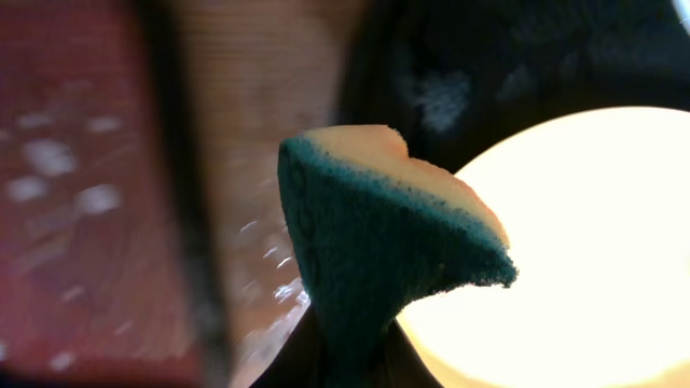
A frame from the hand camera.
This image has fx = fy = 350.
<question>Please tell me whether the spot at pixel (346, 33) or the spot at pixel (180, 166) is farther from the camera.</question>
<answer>the spot at pixel (180, 166)</answer>
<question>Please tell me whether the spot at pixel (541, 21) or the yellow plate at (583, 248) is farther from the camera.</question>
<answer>the yellow plate at (583, 248)</answer>
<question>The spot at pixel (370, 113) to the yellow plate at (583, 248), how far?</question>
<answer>about 124 mm</answer>
